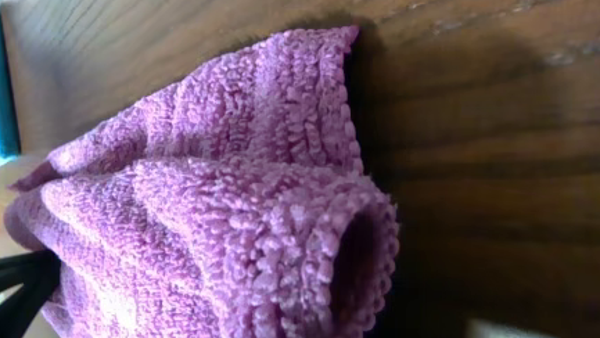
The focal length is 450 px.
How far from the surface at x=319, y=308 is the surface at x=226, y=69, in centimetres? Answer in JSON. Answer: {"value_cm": 5.8}
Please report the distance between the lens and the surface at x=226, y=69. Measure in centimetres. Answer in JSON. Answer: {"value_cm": 10.1}
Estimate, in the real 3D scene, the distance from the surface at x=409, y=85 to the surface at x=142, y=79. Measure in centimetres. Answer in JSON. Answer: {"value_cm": 10.9}
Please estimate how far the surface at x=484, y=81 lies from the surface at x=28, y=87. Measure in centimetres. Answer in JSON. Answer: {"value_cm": 34.6}
